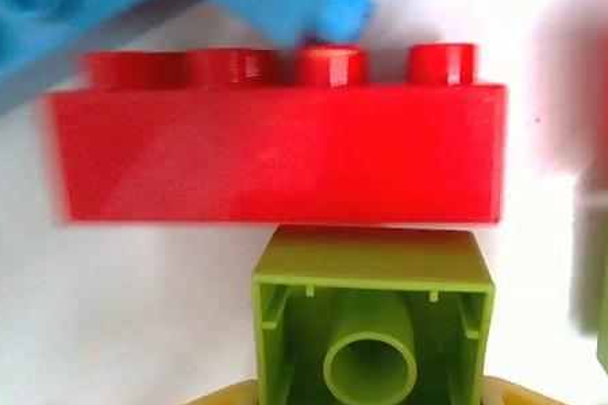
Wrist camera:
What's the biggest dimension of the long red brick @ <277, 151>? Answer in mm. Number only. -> 62
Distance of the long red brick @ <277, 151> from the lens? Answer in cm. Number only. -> 7.1
